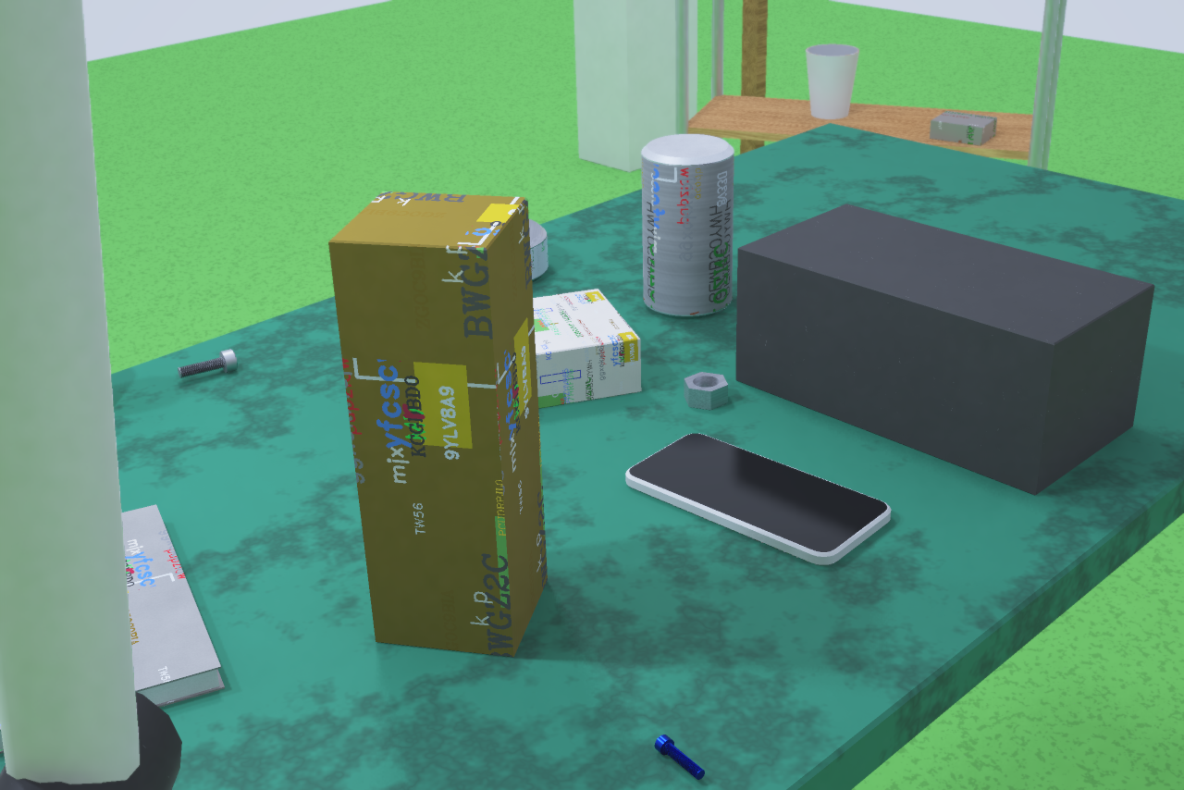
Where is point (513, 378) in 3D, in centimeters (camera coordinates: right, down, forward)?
(-3.6, -0.7, 65.4)

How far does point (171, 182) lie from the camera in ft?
13.007

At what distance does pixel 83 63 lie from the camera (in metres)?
0.357

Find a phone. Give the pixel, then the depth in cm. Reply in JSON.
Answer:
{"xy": [760, 498], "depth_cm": 80.2}

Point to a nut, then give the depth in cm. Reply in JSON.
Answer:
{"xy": [706, 390], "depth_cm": 91.2}

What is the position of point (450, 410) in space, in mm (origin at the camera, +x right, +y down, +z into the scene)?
(-63, 7, 636)

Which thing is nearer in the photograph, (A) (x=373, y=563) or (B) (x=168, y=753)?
(B) (x=168, y=753)

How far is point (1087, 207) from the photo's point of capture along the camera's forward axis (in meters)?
1.240

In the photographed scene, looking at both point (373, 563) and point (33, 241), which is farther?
point (373, 563)

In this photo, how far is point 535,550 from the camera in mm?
717

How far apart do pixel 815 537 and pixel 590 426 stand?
0.630ft

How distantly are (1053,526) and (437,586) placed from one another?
1.116 ft

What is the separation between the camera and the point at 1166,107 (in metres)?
4.338

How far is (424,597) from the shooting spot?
685 mm

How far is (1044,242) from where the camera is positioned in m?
1.167

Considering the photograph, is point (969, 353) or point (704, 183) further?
point (704, 183)

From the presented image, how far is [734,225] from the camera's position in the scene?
1227mm

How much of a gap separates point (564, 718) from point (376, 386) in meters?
0.172

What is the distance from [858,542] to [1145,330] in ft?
0.766
